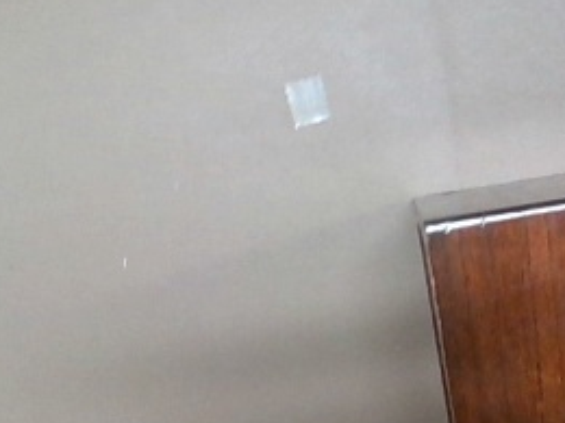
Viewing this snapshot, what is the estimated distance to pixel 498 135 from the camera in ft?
1.796

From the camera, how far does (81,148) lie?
1.908 ft

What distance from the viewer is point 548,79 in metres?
0.541

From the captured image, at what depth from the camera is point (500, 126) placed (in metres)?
0.547

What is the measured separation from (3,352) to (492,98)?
14.85 inches

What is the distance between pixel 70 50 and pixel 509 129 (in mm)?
296

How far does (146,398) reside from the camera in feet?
1.927

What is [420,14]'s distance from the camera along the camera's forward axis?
54.9 cm

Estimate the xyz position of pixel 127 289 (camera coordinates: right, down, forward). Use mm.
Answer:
(-105, 54, 584)

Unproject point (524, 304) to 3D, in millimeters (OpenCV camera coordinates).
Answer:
(102, 39, 346)

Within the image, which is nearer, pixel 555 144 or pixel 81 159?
pixel 555 144

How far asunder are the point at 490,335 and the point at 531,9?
0.275 meters

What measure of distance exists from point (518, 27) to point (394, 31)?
8.0 centimetres

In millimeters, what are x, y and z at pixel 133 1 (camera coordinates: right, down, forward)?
(-97, -139, 571)

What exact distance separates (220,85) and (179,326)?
0.544 feet

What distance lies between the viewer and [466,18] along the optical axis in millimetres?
546

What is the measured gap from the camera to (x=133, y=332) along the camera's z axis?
1.921 ft

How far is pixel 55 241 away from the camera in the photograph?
0.588 meters

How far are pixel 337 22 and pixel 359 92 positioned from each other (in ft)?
0.155

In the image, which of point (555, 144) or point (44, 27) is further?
point (44, 27)
